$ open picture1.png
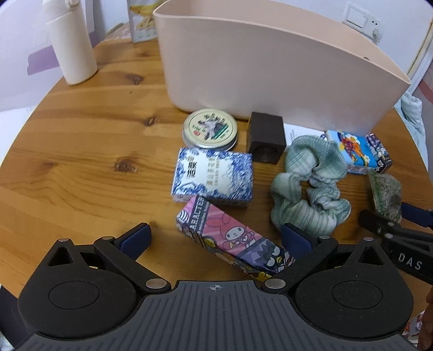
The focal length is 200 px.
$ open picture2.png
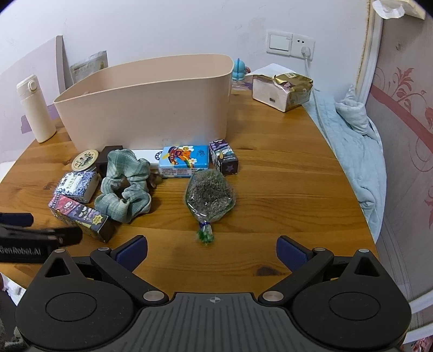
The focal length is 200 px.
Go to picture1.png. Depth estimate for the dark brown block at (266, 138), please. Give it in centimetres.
17.4 centimetres
